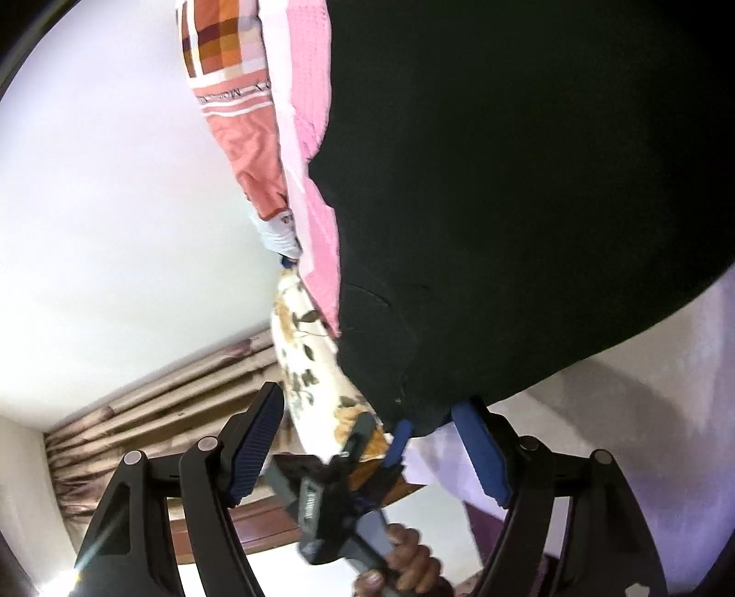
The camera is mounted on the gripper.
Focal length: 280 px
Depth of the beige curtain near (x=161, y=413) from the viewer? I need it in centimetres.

It's 101.0 centimetres away.

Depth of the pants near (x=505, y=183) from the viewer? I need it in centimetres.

It's 7.8 centimetres away.

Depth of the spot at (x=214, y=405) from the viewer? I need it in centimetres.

It's 105.3 centimetres away.

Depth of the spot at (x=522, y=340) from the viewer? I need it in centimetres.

It's 10.0 centimetres away.

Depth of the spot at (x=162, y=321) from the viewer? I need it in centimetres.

It's 87.8 centimetres away.

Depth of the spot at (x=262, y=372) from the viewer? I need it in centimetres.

It's 114.3 centimetres away.

